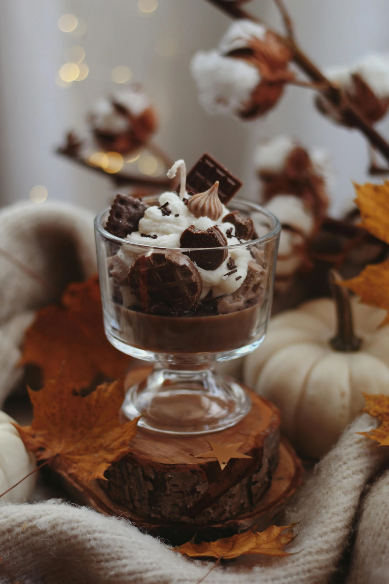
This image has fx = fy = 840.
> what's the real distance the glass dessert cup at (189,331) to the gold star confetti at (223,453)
~65 mm
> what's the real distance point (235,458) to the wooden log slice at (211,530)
~42 mm
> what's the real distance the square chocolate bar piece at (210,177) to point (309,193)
~153 mm
